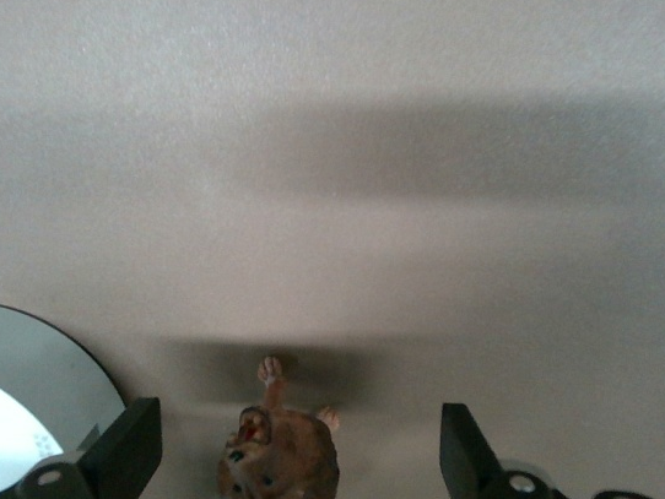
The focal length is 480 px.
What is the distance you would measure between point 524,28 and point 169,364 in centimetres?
17.0

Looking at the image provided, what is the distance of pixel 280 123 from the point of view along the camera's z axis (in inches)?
6.14

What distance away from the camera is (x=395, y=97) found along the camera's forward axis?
0.499ft

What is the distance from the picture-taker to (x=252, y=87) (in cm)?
15.3

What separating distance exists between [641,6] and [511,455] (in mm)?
163

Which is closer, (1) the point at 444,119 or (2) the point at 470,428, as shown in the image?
(2) the point at 470,428

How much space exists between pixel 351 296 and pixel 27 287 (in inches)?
4.79

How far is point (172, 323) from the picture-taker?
0.179 metres

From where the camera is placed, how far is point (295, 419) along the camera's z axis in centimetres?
13.1

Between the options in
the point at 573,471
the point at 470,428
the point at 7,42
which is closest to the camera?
the point at 470,428

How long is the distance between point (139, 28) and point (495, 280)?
14.5cm

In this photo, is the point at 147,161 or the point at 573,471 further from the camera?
the point at 573,471

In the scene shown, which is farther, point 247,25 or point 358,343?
point 358,343

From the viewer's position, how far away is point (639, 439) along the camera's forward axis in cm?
18.4

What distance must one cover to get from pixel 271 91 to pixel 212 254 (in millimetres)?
60

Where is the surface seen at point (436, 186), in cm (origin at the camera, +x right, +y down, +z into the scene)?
(3.5, -2.1, 16.0)

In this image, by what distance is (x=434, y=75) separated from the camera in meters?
0.150

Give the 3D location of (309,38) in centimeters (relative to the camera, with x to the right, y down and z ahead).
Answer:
(-0.7, -6.6, 14.8)

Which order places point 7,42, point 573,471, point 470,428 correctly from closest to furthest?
point 470,428 → point 7,42 → point 573,471

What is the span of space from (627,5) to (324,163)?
10.3 centimetres

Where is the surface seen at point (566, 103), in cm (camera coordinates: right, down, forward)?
(7.4, -4.6, 15.0)

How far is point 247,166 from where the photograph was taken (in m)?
0.160

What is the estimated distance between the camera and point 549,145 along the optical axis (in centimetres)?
15.4
